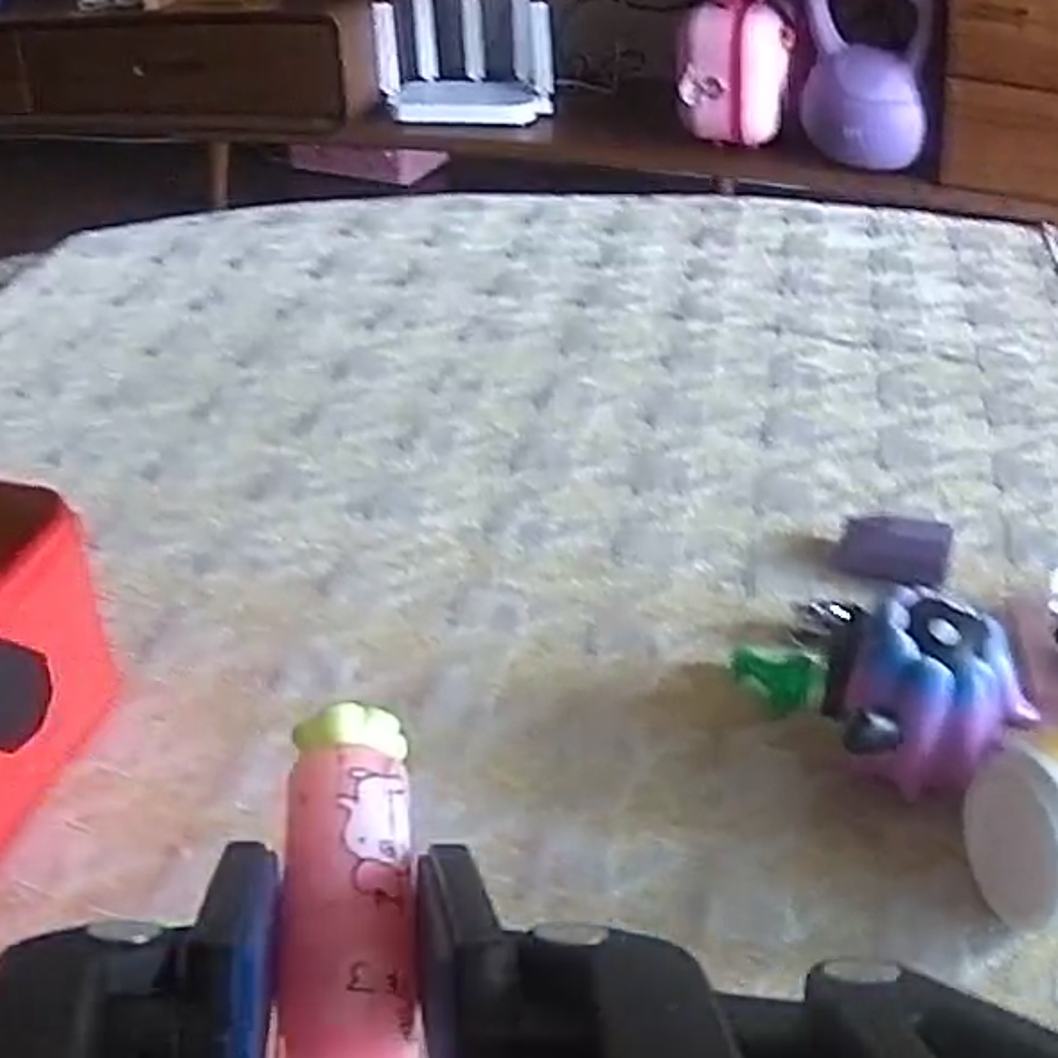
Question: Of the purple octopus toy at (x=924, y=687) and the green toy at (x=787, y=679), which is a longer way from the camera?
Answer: green toy

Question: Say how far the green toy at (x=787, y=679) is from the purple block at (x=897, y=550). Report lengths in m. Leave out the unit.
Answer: 0.071

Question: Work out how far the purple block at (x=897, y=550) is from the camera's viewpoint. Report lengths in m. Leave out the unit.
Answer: 0.388

